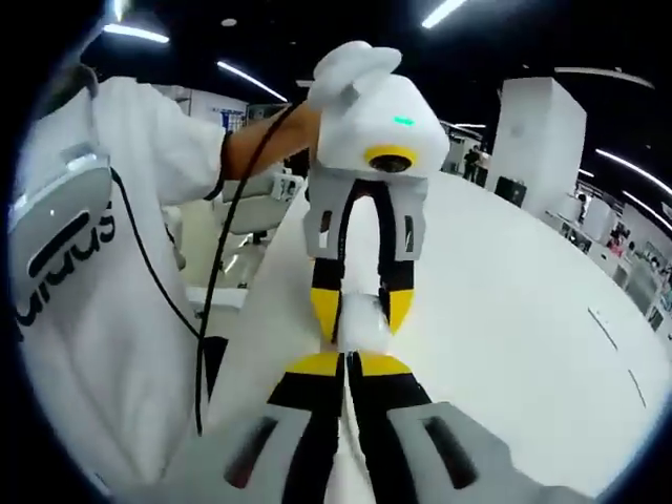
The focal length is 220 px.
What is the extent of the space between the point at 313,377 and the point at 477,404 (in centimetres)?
14.2

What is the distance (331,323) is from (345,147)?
0.420 ft

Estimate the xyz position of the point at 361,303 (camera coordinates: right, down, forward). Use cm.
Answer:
(1.0, 3.7, 16.9)

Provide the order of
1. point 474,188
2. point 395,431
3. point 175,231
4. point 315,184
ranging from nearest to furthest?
point 395,431, point 315,184, point 175,231, point 474,188

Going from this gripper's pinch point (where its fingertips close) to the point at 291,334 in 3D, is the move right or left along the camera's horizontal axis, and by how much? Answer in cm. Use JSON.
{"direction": "left", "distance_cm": 5.9}

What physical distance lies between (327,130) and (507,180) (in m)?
3.072

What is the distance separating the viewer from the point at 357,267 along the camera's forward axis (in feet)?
0.911

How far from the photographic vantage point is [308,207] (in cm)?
44.4

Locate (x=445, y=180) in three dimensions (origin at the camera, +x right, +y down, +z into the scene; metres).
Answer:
(0.607, -0.473, 1.236)

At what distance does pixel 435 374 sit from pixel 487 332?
92 mm

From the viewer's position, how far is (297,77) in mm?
4052

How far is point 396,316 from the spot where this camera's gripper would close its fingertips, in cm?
5.2

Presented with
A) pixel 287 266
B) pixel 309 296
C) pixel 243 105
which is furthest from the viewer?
pixel 243 105

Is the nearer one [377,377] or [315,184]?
[377,377]

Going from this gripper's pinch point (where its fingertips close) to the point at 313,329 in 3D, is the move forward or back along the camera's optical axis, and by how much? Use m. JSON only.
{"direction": "forward", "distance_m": 0.056}

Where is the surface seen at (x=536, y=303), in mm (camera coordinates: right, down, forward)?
(290, 75, 246)

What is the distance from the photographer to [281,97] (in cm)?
475.9

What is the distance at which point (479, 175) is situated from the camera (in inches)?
124.68

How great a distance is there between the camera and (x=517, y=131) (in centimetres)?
207.4

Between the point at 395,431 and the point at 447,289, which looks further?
the point at 447,289

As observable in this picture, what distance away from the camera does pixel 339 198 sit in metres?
0.155

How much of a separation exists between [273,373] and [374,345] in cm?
7.8

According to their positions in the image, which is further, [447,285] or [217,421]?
[447,285]

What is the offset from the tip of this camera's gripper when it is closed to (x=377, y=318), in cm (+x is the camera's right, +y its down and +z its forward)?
(1.1, -0.8, 3.4)

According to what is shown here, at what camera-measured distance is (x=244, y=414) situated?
10.6 cm

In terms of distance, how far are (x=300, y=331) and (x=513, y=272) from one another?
0.375 metres

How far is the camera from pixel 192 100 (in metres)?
3.120
